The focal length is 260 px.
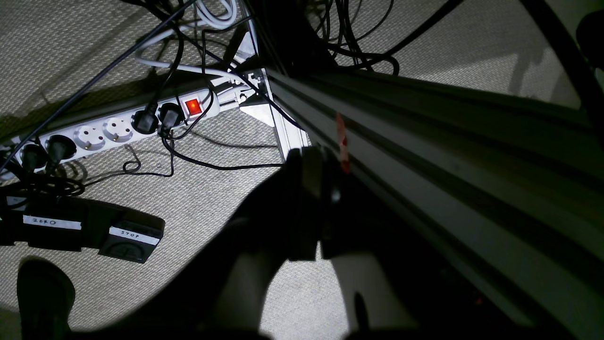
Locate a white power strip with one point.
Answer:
(118, 127)

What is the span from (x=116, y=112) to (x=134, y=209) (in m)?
0.216

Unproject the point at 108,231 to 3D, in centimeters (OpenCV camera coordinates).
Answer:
(-40.3, 11.9, 51.5)

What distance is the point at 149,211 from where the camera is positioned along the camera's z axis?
0.549 metres

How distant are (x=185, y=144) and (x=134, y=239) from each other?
0.234 metres

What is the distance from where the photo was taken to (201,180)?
553 millimetres

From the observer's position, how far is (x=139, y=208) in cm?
53.9

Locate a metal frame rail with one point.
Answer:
[424,156]

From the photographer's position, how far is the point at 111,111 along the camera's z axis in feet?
1.382

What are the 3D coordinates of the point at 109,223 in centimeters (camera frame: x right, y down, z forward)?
(-39.7, 10.1, 51.1)

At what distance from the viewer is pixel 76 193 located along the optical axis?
487mm

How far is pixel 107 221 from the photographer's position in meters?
0.507

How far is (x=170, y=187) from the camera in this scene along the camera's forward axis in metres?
0.538

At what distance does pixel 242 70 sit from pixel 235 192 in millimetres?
275

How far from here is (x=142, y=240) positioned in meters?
0.544

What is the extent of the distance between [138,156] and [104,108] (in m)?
0.100
